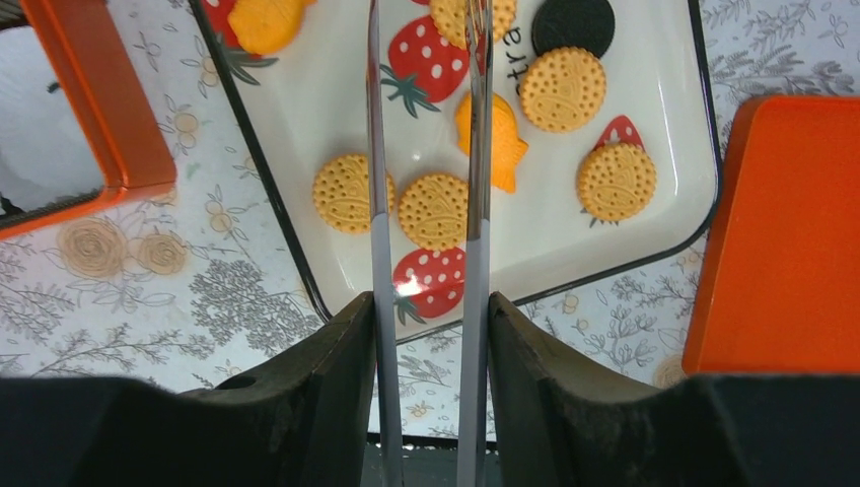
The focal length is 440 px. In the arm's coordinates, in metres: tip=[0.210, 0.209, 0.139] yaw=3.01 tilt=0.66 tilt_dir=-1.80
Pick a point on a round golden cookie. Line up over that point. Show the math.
Round golden cookie: at (563, 90)
Going straight down, the gripper lands at: (419, 235)
Offset right in the picture ≈ 0.082 m
Offset up in the picture ≈ 0.083 m
Picture right, in the arm's axes = (cos(yaw), sin(yaw)) = (cos(3.01), sin(3.01)) = (-0.991, 0.131)
Picture up, in the arm's axes = (-sin(yaw), cos(yaw)) = (-0.131, -0.991)
Move = offset right · picture right + offset up · picture up = 0.082 · (-0.991, 0.131) + 0.083 · (-0.131, -0.991) = (-0.092, -0.072) m
Target = tip + move = (0.210, 0.209) + (-0.092, -0.072) = (0.118, 0.137) m
Length of the move = √((-0.092)² + (-0.072)²) = 0.117 m
Lined up before moving (within 0.02 m)? 0.117 ≥ 0.02, so no
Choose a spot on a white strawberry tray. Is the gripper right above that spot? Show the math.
White strawberry tray: at (296, 88)
Going straight down, the gripper lands at: (419, 235)
Offset right in the picture ≈ -0.069 m
Offset up in the picture ≈ 0.087 m
Picture right, in the arm's axes = (cos(yaw), sin(yaw)) = (cos(3.01), sin(3.01)) = (-0.991, 0.131)
Picture up, in the arm's axes = (-sin(yaw), cos(yaw)) = (-0.131, -0.991)
Move = offset right · picture right + offset up · picture up = -0.069 · (-0.991, 0.131) + 0.087 · (-0.131, -0.991) = (0.057, -0.095) m
Target = tip + move = (0.210, 0.209) + (0.057, -0.095) = (0.267, 0.114) m
Length of the move = √(0.057² + (-0.095)²) = 0.111 m
Lined up (within 0.02 m)? 0.111 ≥ 0.02, so no
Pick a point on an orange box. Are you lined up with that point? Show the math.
Orange box: at (775, 319)
Going straight down, the gripper lands at: (419, 235)
Offset right in the picture ≈ 0.259 m
Offset up in the picture ≈ -0.071 m
Picture right, in the arm's axes = (cos(yaw), sin(yaw)) = (cos(3.01), sin(3.01)) = (-0.991, 0.131)
Picture up, in the arm's axes = (-sin(yaw), cos(yaw)) = (-0.131, -0.991)
Move = offset right · picture right + offset up · picture up = 0.259 · (-0.991, 0.131) + (-0.071) · (-0.131, -0.991) = (-0.247, 0.104) m
Target = tip + move = (0.210, 0.209) + (-0.247, 0.104) = (-0.037, 0.313) m
Length of the move = √((-0.247)² + 0.104²) = 0.268 m
Lined up (within 0.02 m)? 0.268 ≥ 0.02, so no
